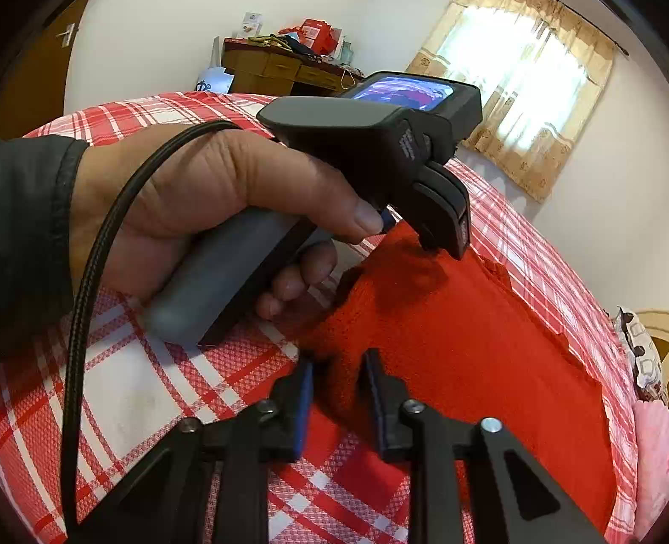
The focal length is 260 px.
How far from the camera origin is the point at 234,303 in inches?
4.15

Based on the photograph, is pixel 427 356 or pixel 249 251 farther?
pixel 427 356

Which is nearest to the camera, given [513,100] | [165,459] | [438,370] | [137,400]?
[165,459]

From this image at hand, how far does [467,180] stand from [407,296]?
68.5 centimetres

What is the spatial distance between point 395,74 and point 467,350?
0.193 meters

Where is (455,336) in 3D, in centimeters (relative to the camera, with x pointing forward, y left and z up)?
(14.7, -7.6, -3.9)

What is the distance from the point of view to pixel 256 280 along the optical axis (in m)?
0.108

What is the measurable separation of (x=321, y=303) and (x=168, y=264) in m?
0.086

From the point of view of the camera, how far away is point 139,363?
0.083 m

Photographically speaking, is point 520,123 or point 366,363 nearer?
point 366,363

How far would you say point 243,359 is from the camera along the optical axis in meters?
0.107

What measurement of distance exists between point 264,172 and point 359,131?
1.33 inches

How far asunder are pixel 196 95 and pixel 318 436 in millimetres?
509

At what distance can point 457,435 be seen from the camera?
0.064m

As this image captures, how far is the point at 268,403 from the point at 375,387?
0.040 meters

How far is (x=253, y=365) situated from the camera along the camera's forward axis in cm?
10.7

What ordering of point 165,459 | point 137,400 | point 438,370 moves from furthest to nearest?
point 438,370 → point 137,400 → point 165,459

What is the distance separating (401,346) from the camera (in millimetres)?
130

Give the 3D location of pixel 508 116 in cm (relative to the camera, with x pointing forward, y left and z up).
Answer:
(125.5, -117.5, 108.0)

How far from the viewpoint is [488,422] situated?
0.208 ft

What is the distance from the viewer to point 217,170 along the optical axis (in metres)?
0.075

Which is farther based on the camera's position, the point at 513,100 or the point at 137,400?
the point at 513,100

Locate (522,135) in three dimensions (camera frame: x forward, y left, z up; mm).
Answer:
(1252, -1264, 949)
